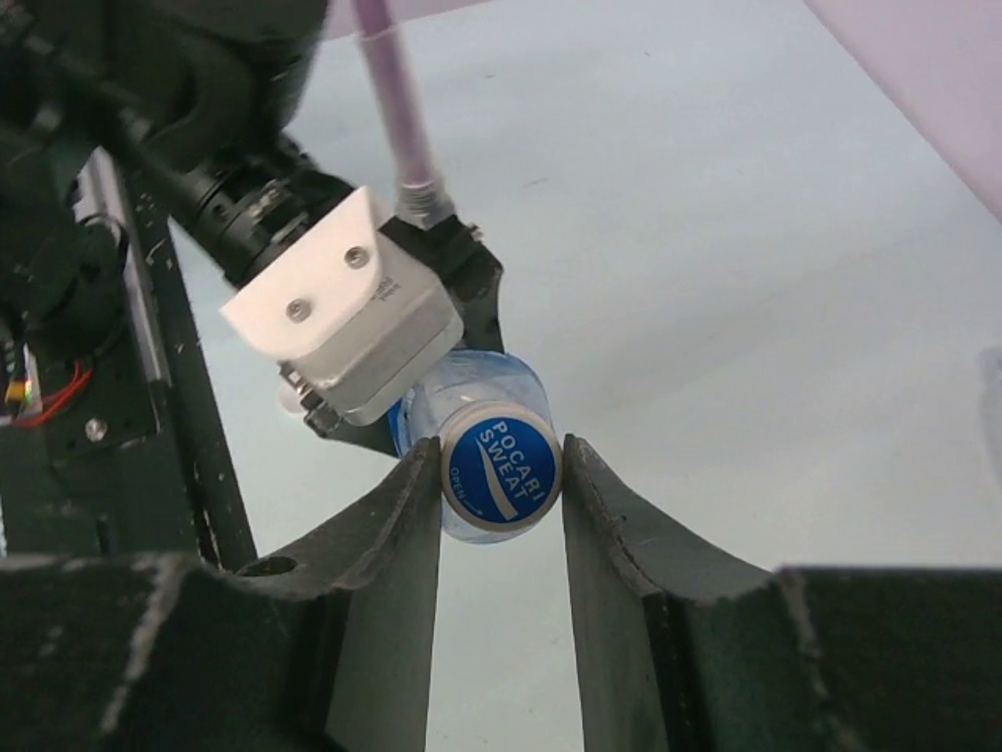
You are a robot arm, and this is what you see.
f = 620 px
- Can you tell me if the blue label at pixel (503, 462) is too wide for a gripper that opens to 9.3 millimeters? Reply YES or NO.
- YES
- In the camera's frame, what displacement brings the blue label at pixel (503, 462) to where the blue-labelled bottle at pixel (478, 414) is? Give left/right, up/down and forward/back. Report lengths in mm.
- left by 5 millimeters, up by 11 millimeters, forward by 0 millimeters
